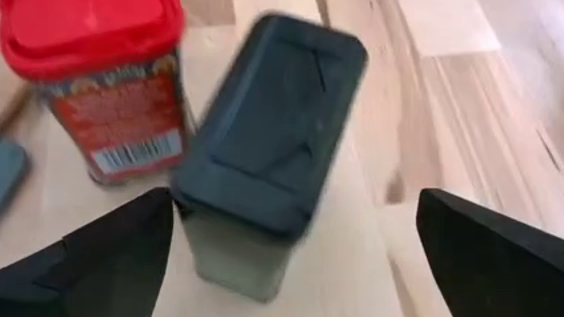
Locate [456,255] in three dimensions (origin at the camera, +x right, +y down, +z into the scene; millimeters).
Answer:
(35, 19, 91)

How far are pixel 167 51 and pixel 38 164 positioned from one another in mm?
102

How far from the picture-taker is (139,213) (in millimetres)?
86

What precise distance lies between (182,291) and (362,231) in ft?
0.244

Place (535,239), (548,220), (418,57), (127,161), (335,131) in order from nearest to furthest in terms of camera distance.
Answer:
(535,239), (335,131), (127,161), (548,220), (418,57)

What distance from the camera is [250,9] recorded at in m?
0.228

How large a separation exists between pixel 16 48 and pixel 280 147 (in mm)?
73

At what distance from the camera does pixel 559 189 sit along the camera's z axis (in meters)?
0.197

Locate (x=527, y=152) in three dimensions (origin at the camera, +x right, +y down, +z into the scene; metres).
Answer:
(0.110, -0.003, 0.203)

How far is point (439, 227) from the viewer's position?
9.7cm

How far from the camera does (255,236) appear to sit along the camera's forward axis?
93 millimetres

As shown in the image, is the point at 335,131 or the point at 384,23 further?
the point at 384,23

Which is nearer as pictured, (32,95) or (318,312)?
(318,312)

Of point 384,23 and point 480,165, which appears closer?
point 480,165

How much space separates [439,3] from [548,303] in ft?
0.692

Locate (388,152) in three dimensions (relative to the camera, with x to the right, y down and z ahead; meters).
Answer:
(0.047, -0.003, 0.196)

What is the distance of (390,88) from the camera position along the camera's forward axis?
212 mm

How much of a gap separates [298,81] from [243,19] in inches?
5.33

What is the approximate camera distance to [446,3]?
24.3 centimetres

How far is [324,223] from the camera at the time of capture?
17.9 cm

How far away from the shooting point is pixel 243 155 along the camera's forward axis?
9.4cm

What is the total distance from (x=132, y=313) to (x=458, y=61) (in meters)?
0.200

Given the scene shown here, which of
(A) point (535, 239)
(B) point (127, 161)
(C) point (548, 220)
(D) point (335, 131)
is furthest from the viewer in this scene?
(C) point (548, 220)
